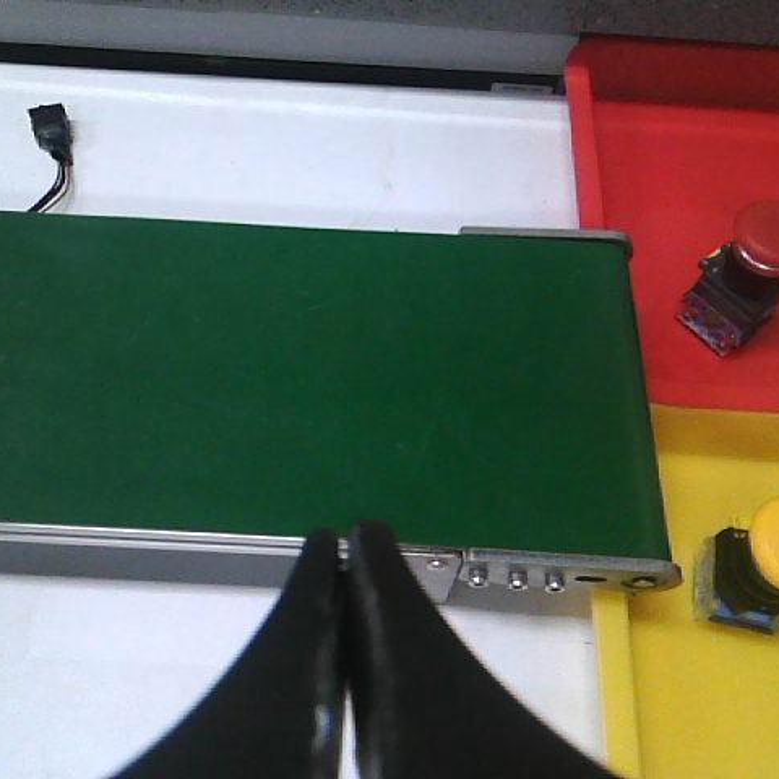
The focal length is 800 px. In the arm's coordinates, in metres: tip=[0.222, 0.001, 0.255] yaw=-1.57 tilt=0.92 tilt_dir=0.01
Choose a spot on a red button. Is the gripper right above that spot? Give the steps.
Red button: at (778, 234)
Where the gripper would land: (371, 776)
Offset right in the image ≈ 0.185 m
Offset up in the image ≈ 0.204 m
Image right, in the arm's axes = (cos(yaw), sin(yaw)) = (cos(-1.57), sin(-1.57)) = (0.001, -1.000)
Image up, in the arm's axes = (-sin(yaw), cos(yaw)) = (1.000, 0.001)
Move = offset right · image right + offset up · image up = 0.185 · (0.001, -1.000) + 0.204 · (1.000, 0.001) = (0.204, -0.185) m
Goal = tip + move = (0.222, 0.001) + (0.204, -0.185) = (0.426, -0.184) m
Length of the move = √(0.204² + (-0.185)²) = 0.275 m
Lined up (within 0.02 m)? 0.275 ≥ 0.02, so no
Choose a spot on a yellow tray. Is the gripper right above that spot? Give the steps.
Yellow tray: at (716, 701)
Where the gripper would land: (371, 776)
Offset right in the image ≈ 0.143 m
Offset up in the image ≈ 0.026 m
Image right, in the arm's axes = (cos(yaw), sin(yaw)) = (cos(-1.57), sin(-1.57)) = (0.001, -1.000)
Image up, in the arm's axes = (-sin(yaw), cos(yaw)) = (1.000, 0.001)
Move = offset right · image right + offset up · image up = 0.143 · (0.001, -1.000) + 0.026 · (1.000, 0.001) = (0.026, -0.143) m
Goal = tip + move = (0.222, 0.001) + (0.026, -0.143) = (0.248, -0.142) m
Length of the move = √(0.026² + (-0.143)²) = 0.145 m
Lined up (within 0.02 m)? 0.145 ≥ 0.02, so no
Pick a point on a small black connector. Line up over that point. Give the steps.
Small black connector: at (49, 122)
Where the gripper would land: (371, 776)
Offset right in the image ≈ -0.181 m
Offset up in the image ≈ 0.347 m
Image right, in the arm's axes = (cos(yaw), sin(yaw)) = (cos(-1.57), sin(-1.57)) = (0.001, -1.000)
Image up, in the arm's axes = (-sin(yaw), cos(yaw)) = (1.000, 0.001)
Move = offset right · image right + offset up · image up = -0.181 · (0.001, -1.000) + 0.347 · (1.000, 0.001) = (0.347, 0.181) m
Goal = tip + move = (0.222, 0.001) + (0.347, 0.181) = (0.569, 0.182) m
Length of the move = √(0.347² + 0.181²) = 0.391 m
Lined up to begin with (within 0.02 m)? 0.391 ≥ 0.02, so no
